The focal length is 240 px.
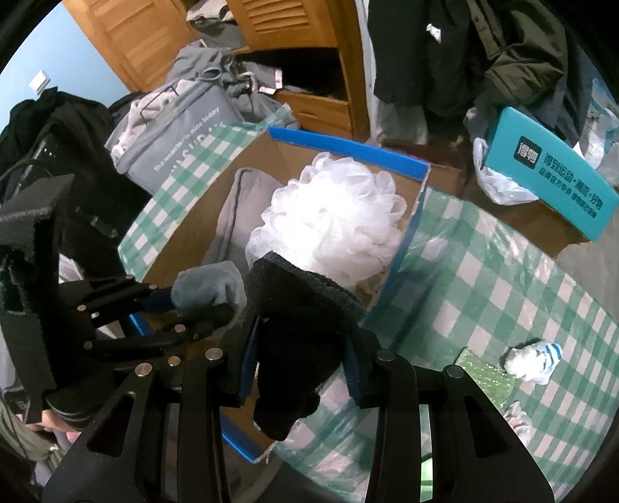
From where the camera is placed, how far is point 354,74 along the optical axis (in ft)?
1.856

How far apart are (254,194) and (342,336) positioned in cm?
24.1

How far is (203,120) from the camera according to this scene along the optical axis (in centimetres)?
51.1

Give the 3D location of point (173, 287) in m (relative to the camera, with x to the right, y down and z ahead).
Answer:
(-0.091, 0.027, 0.155)

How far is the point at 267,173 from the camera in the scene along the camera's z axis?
1.108 ft

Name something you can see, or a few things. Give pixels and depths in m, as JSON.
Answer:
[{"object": "black sock", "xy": [298, 337], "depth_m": 0.103}]

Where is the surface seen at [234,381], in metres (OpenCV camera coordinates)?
(-0.022, 0.043, 0.068)

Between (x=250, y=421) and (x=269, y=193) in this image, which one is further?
(x=269, y=193)

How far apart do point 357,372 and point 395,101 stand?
0.539 meters

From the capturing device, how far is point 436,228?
0.882 ft

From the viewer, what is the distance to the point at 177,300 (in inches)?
5.96

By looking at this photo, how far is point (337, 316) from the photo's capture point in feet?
0.340

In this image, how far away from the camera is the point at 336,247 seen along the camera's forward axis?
0.593 feet

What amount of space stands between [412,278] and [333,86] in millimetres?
875

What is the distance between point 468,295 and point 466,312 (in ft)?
0.065

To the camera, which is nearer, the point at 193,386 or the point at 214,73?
the point at 193,386

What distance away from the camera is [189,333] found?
12.9 cm

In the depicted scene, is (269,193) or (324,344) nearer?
(324,344)
